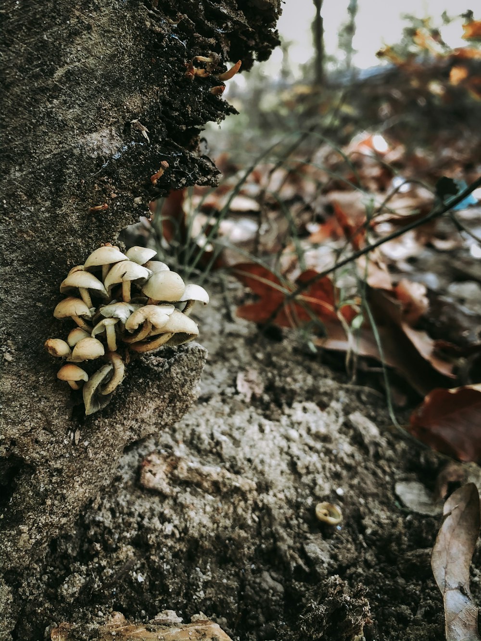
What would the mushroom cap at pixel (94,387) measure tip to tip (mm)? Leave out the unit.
26
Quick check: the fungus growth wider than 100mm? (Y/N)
N
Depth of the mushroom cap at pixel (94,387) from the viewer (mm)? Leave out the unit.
298
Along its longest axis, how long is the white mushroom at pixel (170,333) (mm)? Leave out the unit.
31
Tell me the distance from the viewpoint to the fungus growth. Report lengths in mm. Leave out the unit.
289
